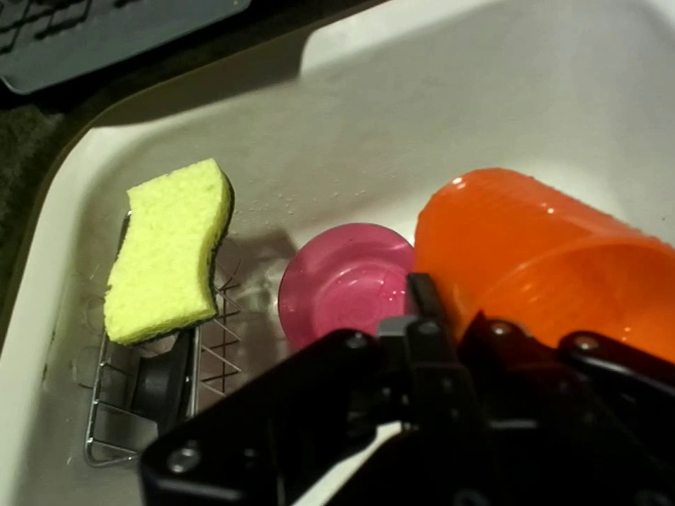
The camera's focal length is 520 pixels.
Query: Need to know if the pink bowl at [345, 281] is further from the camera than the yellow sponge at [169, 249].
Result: Yes.
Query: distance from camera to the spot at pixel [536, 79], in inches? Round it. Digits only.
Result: 15
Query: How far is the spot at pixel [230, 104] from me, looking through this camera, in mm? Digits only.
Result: 377
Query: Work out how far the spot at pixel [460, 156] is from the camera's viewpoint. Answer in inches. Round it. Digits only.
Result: 17
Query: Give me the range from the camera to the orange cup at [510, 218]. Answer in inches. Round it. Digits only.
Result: 6
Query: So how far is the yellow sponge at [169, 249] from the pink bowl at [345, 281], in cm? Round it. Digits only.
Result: 18
